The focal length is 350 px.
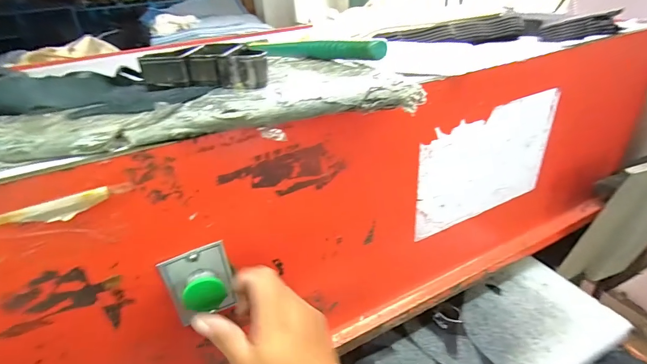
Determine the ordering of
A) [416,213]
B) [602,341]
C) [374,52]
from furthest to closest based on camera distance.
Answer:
[602,341] > [416,213] > [374,52]

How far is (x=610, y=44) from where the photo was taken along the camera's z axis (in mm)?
514

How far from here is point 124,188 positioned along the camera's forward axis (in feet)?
0.93

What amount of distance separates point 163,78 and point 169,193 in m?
0.14

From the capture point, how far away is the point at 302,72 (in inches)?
15.79

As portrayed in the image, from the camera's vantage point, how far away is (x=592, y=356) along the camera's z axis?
0.52 m

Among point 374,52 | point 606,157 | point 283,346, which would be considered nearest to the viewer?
point 283,346

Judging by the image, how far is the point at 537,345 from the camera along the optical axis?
53.1cm

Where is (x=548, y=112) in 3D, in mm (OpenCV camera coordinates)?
(321, -100, 502)

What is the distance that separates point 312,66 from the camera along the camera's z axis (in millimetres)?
424

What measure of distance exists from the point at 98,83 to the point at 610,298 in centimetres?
215.6

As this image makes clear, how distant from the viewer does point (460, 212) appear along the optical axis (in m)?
0.51

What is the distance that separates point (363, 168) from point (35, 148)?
0.29 meters

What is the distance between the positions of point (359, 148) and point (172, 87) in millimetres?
207

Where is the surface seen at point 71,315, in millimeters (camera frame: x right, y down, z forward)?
(-223, 119, 311)

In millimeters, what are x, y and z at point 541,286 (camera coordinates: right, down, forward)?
(385, 186, 623)

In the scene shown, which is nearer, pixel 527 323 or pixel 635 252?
pixel 527 323

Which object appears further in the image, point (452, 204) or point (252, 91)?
point (452, 204)

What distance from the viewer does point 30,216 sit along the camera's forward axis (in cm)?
25.9

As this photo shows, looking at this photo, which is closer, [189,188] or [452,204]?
[189,188]

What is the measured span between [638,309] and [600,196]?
1.46m

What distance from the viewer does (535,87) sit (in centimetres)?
46.5

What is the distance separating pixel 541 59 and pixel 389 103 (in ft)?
0.92
